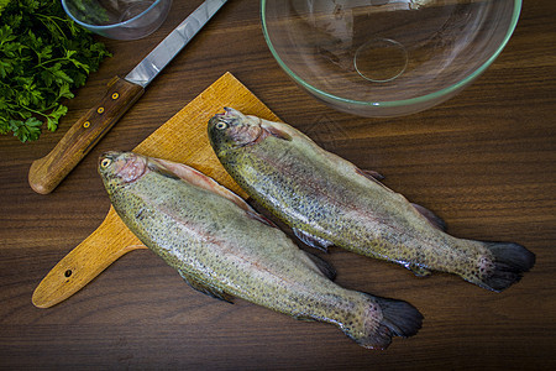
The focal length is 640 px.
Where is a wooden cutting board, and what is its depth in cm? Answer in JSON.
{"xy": [156, 145], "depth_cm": 56.4}
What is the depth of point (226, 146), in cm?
51.4
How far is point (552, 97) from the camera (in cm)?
52.2
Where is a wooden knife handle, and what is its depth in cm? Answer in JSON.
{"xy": [83, 136], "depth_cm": 56.7}
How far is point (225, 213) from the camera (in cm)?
51.0
